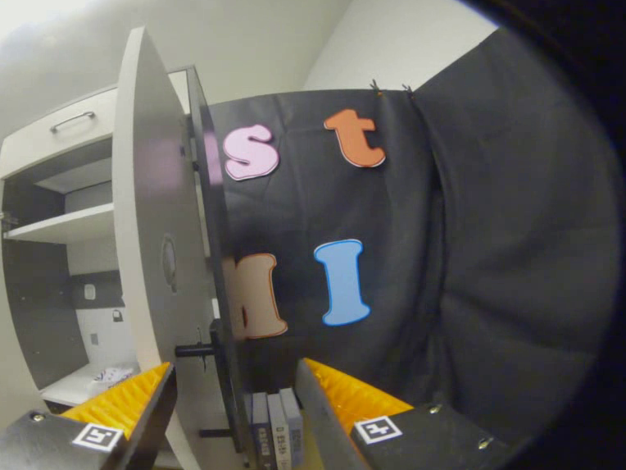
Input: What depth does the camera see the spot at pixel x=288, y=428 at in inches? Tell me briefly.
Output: 16.6 in, roughly.
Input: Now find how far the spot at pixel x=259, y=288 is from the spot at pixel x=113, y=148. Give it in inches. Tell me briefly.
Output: Somewhere around 28.9 in.
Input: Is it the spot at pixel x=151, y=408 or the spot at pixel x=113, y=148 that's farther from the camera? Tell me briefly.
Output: Looks like the spot at pixel x=113, y=148.
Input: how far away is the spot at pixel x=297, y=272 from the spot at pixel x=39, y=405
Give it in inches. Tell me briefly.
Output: Close to 34.4 in.
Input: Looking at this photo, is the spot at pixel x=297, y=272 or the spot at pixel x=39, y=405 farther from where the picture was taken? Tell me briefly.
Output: The spot at pixel x=297, y=272 is the more distant one.
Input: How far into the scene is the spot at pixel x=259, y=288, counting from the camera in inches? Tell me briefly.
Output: Maybe 31.9 in.
